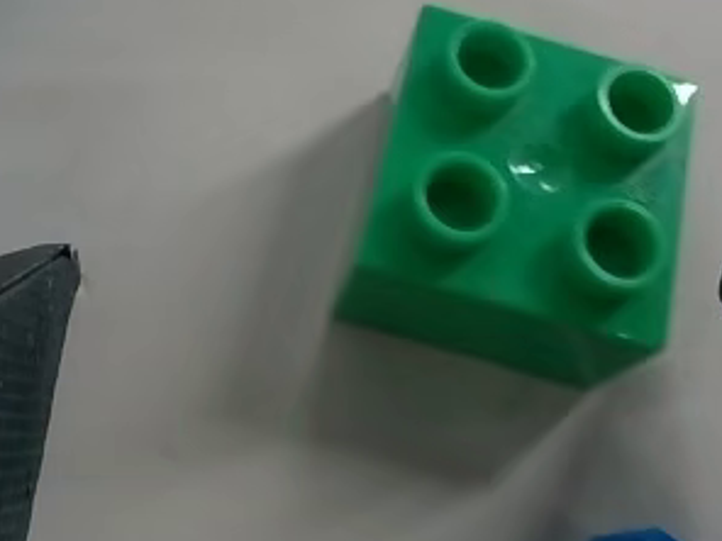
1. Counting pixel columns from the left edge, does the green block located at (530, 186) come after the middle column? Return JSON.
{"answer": "yes"}
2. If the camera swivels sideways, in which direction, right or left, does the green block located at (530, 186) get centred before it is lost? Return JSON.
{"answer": "right"}
